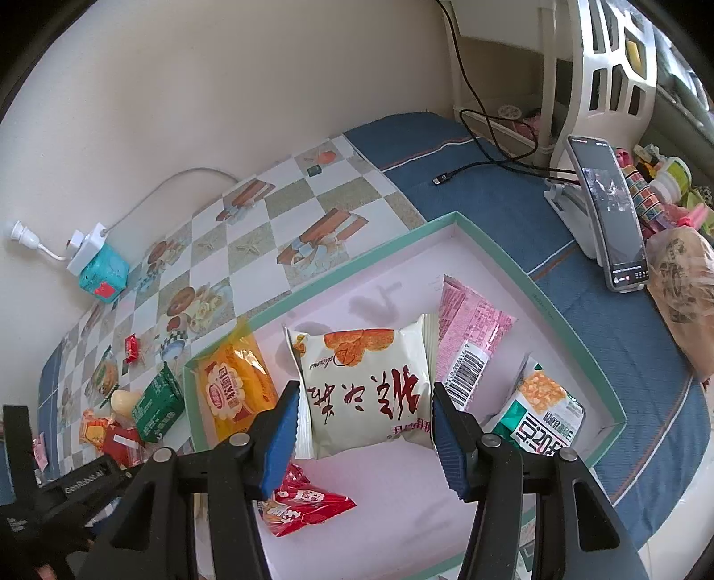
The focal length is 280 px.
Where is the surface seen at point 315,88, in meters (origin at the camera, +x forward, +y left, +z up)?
(0.328, 0.075, 0.366)

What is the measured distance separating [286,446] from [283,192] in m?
0.354

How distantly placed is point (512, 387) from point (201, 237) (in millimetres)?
428

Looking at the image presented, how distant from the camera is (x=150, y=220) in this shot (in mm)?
366

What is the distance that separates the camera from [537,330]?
188 mm

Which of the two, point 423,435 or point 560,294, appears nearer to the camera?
point 423,435

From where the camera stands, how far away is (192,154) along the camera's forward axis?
0.326 metres

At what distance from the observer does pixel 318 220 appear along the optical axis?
0.300m

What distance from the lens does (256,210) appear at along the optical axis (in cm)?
34.5

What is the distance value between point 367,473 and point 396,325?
116 millimetres

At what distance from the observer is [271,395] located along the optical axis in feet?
0.609

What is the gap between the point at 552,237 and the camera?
228 mm

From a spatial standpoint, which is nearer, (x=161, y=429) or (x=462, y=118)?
(x=161, y=429)

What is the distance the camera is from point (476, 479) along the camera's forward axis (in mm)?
62

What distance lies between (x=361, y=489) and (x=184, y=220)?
47.9cm

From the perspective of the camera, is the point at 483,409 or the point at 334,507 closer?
the point at 334,507

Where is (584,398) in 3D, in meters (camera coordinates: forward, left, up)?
(0.152, -0.172, -0.065)
